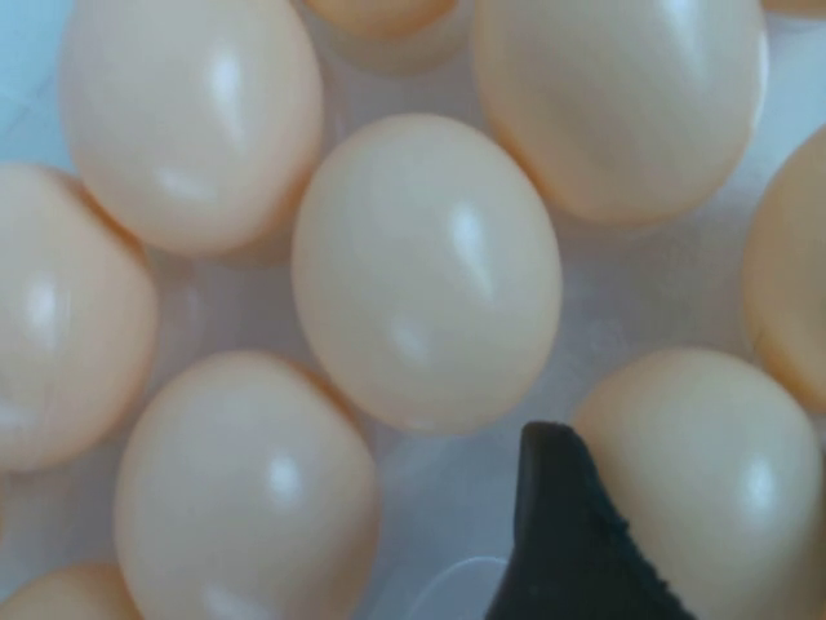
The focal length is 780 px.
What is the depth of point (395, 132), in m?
0.12
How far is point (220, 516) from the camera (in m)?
0.12
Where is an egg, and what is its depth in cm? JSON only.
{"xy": [626, 103], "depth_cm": 11.0}
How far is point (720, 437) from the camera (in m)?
0.11
